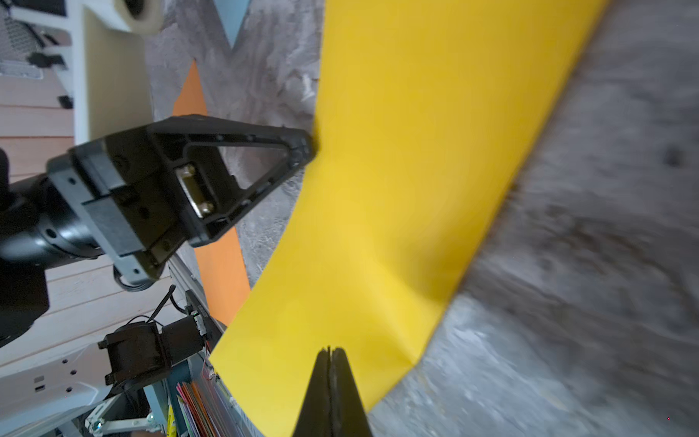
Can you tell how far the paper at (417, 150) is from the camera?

It's roughly 10.6 cm from the lens.

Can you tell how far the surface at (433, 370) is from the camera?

It's roughly 12.5 cm from the lens.

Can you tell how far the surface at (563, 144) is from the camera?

It's roughly 7.7 cm from the lens.

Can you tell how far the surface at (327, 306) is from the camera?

It's roughly 16.3 cm from the lens.

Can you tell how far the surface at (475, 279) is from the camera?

It's roughly 10.3 cm from the lens.

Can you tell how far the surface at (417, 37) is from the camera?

It's roughly 9.6 cm from the lens.

